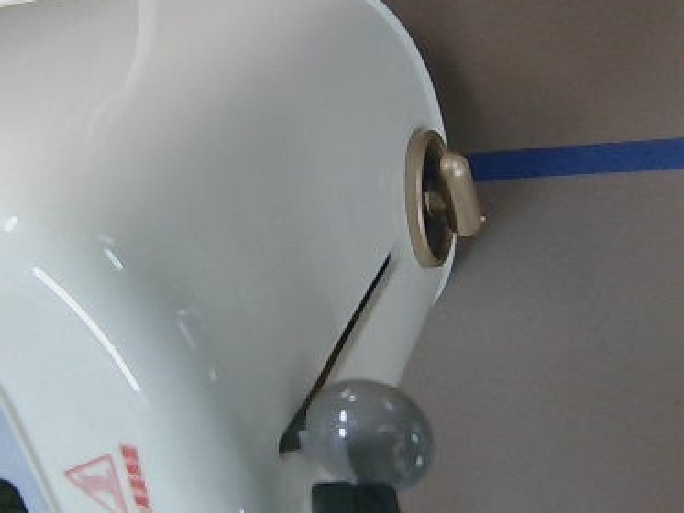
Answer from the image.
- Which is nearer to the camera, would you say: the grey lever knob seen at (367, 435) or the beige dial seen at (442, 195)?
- the grey lever knob
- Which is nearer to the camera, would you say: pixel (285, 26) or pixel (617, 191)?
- pixel (285, 26)
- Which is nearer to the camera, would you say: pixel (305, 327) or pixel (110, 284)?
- pixel (110, 284)
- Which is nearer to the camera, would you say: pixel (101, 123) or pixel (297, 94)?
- pixel (101, 123)
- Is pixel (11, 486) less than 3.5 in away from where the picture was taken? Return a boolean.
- false
